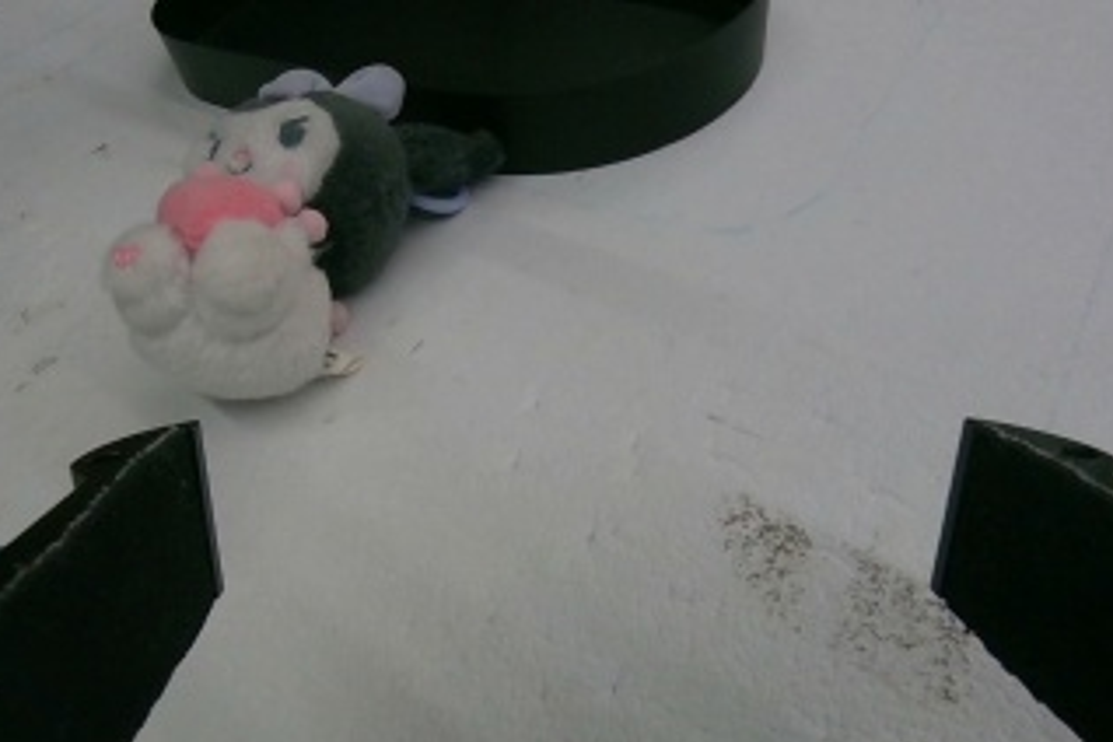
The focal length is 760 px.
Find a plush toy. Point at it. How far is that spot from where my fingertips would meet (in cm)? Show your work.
Where the fingertips would meet: pixel (552, 463), depth ~ 11.2 cm
Plush toy: pixel (267, 239), depth ~ 17.9 cm
Forward = object depth - fingertip depth = 17.9 - 11.2 = 6.7 cm
Right of the fingertips ~ -6.2 cm
Down from the fingertips ~ -4.9 cm
Straight-line distance = sqrt(forward**2 + right**2 + down**2) = sqrt(6.7**2 + (-6.2)**2 + (-4.9)**2) = 10.4 cm
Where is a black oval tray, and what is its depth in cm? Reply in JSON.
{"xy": [579, 61], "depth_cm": 30.7}
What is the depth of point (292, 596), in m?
0.17
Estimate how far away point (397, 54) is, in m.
0.34
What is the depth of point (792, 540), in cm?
15.9
